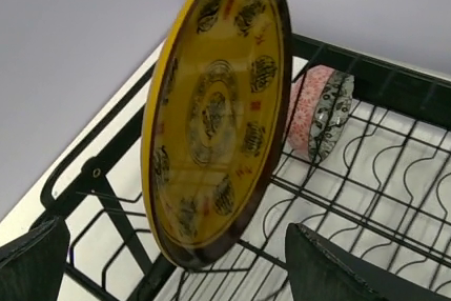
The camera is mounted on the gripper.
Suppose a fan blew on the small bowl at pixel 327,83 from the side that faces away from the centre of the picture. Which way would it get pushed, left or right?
left
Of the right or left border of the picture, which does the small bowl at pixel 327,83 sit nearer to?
right
